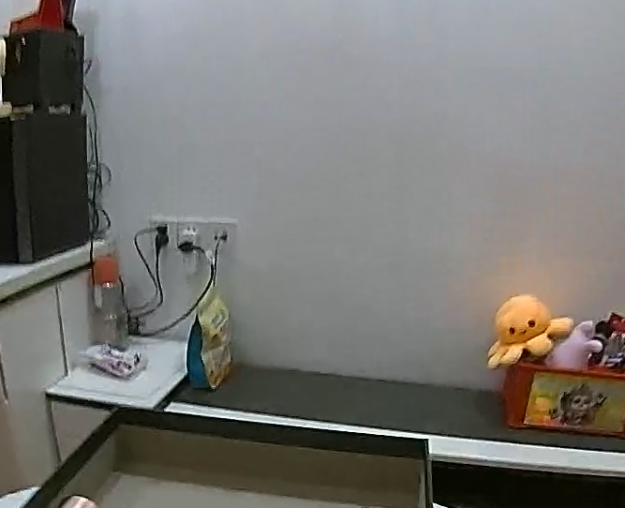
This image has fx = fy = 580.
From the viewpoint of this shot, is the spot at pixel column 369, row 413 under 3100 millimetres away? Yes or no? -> yes
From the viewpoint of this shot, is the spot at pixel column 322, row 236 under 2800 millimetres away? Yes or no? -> yes
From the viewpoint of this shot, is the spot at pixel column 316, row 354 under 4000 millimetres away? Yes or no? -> yes
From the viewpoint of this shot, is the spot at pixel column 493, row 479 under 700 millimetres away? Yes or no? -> no
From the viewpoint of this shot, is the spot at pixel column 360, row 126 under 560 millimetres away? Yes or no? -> no
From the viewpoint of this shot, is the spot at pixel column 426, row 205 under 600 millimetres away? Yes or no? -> no
